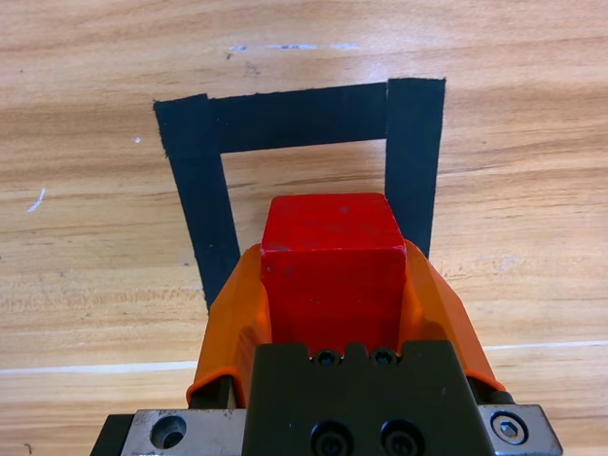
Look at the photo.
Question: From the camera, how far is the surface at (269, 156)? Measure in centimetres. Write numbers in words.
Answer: fourteen centimetres

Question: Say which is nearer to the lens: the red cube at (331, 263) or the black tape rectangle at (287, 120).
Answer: the red cube

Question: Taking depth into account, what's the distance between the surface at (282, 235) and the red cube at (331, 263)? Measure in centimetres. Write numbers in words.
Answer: two centimetres

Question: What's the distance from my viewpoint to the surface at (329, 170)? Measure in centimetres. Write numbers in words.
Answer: fifteen centimetres

